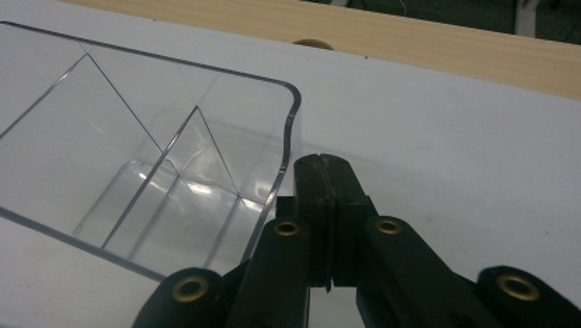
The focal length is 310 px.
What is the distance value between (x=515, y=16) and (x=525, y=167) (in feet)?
4.774

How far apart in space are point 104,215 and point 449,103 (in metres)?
0.240

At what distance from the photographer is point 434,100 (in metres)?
0.217

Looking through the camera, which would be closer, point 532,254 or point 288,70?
point 532,254

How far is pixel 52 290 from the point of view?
0.163m

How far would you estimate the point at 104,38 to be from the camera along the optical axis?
279 millimetres

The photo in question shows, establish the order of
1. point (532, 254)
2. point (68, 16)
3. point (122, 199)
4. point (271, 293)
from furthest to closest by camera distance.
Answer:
point (68, 16), point (122, 199), point (532, 254), point (271, 293)

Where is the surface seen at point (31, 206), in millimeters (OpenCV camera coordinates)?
(-162, 27, 190)

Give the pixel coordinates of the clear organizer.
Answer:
(145, 145)

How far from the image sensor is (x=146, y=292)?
6.32 inches

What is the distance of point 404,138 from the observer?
202 mm

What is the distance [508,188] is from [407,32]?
0.181 m

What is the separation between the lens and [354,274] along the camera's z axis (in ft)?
0.262

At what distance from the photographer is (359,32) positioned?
29.5 centimetres

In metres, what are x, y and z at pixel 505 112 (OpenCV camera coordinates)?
(0.148, -0.035, 0.208)

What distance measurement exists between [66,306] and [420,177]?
0.685 ft

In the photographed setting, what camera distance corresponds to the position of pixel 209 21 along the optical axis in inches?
12.42

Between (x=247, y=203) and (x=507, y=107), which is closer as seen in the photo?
(x=247, y=203)
